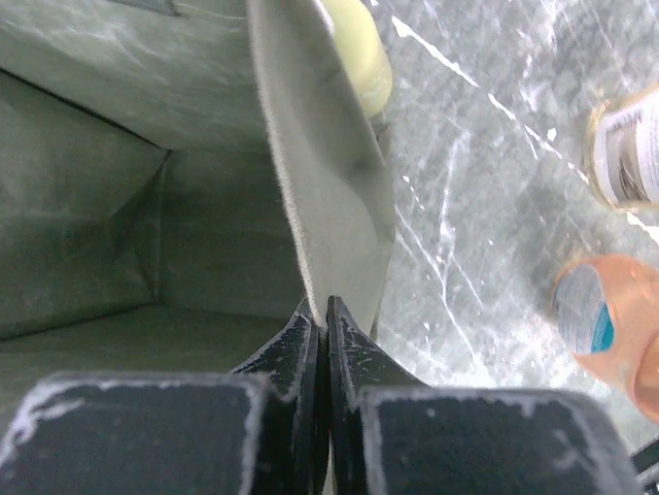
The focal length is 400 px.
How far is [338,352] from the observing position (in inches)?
3.63

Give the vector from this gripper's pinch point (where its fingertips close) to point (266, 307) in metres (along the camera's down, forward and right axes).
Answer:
(0.040, 0.265, -0.065)

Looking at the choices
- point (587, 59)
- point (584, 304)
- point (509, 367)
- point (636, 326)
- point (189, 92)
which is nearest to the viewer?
point (636, 326)

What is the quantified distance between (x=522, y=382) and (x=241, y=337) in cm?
26.7

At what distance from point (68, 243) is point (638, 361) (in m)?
0.402

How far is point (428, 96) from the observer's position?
368 mm

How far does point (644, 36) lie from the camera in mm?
320

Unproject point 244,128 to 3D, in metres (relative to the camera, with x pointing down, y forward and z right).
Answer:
(-0.098, 0.324, -0.068)

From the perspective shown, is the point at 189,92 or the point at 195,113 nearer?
the point at 189,92

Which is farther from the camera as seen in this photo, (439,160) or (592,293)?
(439,160)

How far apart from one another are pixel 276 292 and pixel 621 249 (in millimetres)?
316

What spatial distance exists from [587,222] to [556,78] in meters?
0.126

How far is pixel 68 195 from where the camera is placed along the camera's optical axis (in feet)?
1.057

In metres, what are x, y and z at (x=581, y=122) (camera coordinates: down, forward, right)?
(-0.109, 0.339, 0.215)

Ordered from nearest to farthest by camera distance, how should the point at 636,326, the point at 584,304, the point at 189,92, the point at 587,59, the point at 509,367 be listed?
1. the point at 636,326
2. the point at 189,92
3. the point at 584,304
4. the point at 587,59
5. the point at 509,367

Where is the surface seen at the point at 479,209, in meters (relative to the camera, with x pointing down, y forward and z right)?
(-0.037, 0.371, 0.139)

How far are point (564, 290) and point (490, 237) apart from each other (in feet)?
0.248

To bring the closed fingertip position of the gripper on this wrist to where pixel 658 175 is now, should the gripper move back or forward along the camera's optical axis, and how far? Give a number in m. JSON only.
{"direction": "forward", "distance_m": 0.083}

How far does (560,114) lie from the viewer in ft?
1.124

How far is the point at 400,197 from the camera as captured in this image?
0.387 metres

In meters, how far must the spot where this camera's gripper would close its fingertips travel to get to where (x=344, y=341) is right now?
0.051

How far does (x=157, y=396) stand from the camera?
0.033m

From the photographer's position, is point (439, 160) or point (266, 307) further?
point (266, 307)

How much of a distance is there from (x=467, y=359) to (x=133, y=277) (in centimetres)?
34.5

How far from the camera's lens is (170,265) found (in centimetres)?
43.2

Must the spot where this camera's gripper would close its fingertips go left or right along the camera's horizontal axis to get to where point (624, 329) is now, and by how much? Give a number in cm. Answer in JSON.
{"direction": "right", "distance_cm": 16.8}

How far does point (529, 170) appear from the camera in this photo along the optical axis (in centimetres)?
35.5
